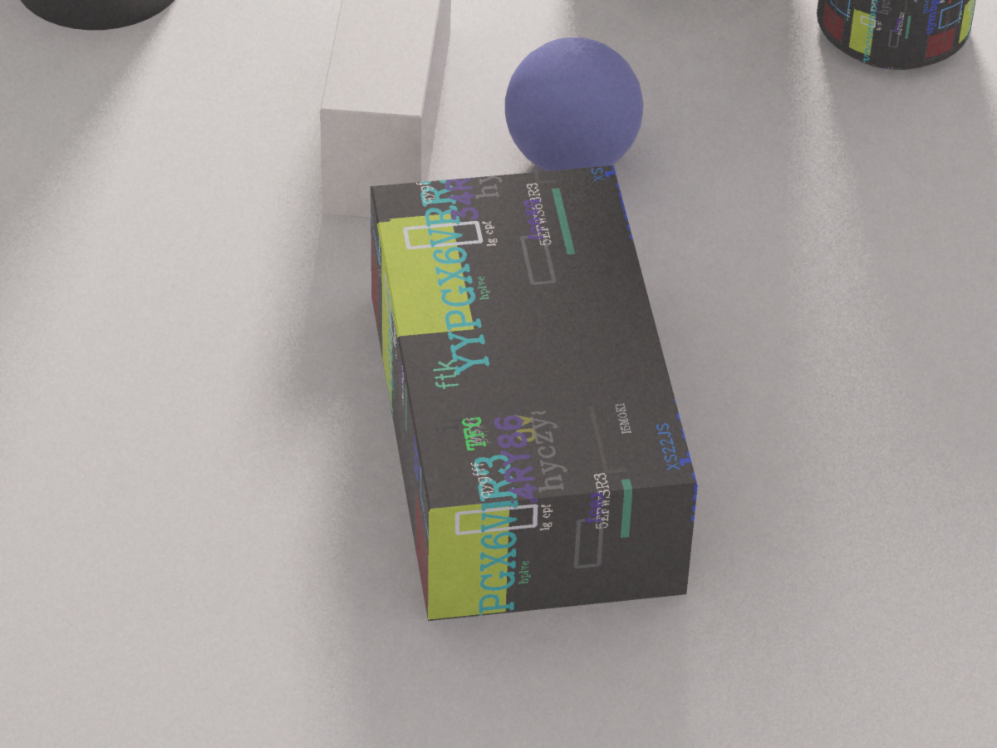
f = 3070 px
the block at <380, 98> → the box at <528, 394> length ... 6.8 inches
the spot at <190, 247> distance from the ball at <573, 105> ... 6.5 inches
camera-to-spot at <566, 627> distance ... 43.4 inches
point-to-point distance the spot at <503, 317>–the spot at <503, 194> ... 2.6 inches
